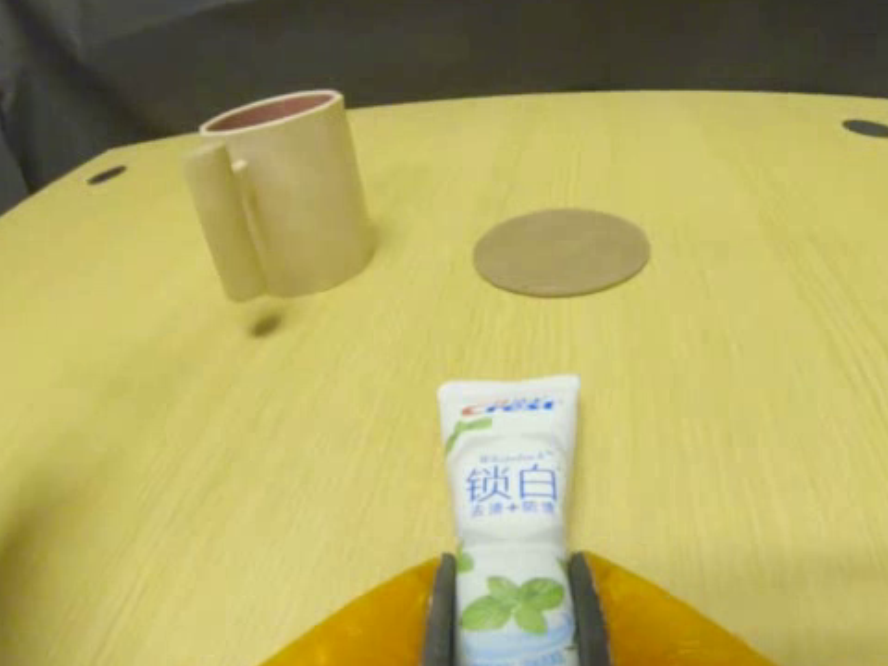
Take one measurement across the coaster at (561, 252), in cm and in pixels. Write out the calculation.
True span: about 9.4 cm
Edges: (474, 253), (650, 253)
Span in pixels = 650 - 474 = 176 px
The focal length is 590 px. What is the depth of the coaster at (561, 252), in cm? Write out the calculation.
Depth = focal length * true span / span in pixels = 590 * 9.4 / 176 = 31.5 cm
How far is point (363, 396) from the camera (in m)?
0.23
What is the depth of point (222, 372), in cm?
24.6
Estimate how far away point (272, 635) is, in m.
0.14
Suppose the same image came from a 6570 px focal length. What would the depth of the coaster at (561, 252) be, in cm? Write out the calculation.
Depth = focal length * true span / span in pixels = 6570 * 9.4 / 176 = 350.9 cm
